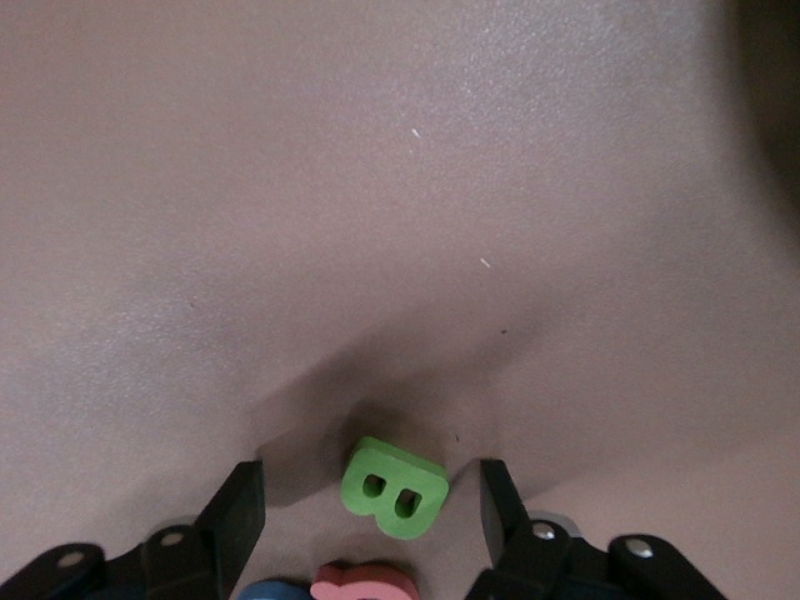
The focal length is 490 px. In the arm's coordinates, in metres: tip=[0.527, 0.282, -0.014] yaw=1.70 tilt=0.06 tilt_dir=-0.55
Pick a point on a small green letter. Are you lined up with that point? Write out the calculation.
Small green letter: pixel (390, 484)
Going straight down, the gripper lands at: (370, 478)
Offset right in the image ≈ 0.008 m
Offset up in the image ≈ 0.006 m
Image right, in the arm's axes = (cos(yaw), sin(yaw)) = (cos(1.70), sin(1.70)) = (-0.129, 0.992)
Image up, in the arm's axes = (-sin(yaw), cos(yaw)) = (-0.992, -0.129)
Move = offset right × image right + offset up × image up = 0.008 × (-0.129, 0.992) + 0.006 × (-0.992, -0.129) = (-0.007, 0.007) m
New position = tip + move = (0.527, 0.282) + (-0.007, 0.007) = (0.520, 0.289) m
Length of the move = √((-0.007)² + 0.007²) = 0.010 m
Lined up (within 0.02 m)? 0.010 < 0.02, so yes
